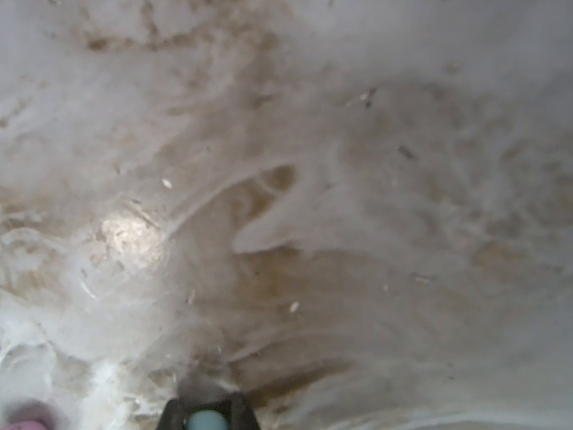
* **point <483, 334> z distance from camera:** 8.7 centimetres
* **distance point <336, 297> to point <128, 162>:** 5.5 centimetres
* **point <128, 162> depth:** 6.5 centimetres
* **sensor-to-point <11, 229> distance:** 6.8 centimetres
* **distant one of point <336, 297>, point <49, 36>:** point <336, 297>
